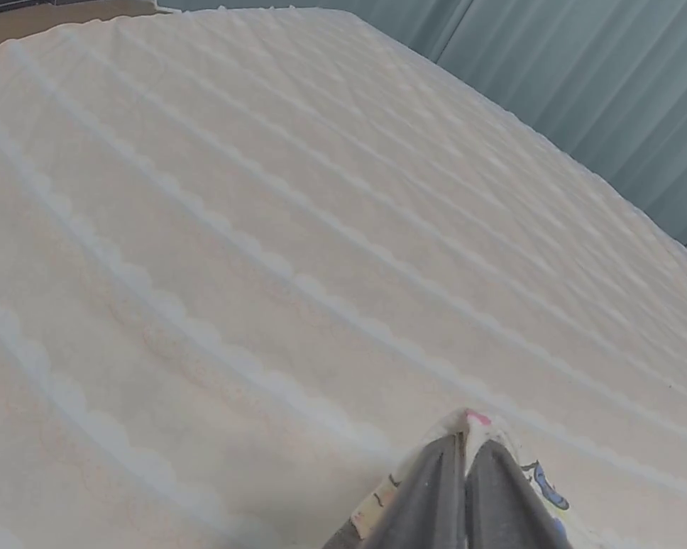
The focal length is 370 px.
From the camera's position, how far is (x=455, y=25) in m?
1.073

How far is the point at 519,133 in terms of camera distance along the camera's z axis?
801 mm

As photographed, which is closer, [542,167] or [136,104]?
[136,104]

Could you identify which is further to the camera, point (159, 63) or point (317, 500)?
point (159, 63)

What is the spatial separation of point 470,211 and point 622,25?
109.6cm

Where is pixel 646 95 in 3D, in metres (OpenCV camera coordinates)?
(1.000, -0.633, 0.884)

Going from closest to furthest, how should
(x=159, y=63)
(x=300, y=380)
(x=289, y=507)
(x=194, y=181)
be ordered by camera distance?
1. (x=289, y=507)
2. (x=300, y=380)
3. (x=194, y=181)
4. (x=159, y=63)

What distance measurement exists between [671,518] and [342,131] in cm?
55.1

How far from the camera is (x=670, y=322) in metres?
0.450

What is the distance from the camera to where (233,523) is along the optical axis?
0.161 meters

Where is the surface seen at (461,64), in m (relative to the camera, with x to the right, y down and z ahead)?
(0.380, -0.748, 1.140)

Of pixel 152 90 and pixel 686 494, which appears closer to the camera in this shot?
pixel 686 494

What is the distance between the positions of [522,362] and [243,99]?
413 millimetres

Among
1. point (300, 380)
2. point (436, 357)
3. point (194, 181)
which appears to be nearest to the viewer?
point (300, 380)

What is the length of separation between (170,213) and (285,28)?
1.938 ft

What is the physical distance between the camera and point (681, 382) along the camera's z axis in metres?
0.346

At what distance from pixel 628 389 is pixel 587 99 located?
1.145m

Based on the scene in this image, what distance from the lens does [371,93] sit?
1.889 ft

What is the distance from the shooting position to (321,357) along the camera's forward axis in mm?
239

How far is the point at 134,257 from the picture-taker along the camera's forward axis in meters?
0.239

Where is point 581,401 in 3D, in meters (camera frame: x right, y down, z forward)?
(0.207, 0.121, 0.276)

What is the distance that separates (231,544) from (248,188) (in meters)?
0.258

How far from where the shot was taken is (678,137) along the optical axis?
0.894 m
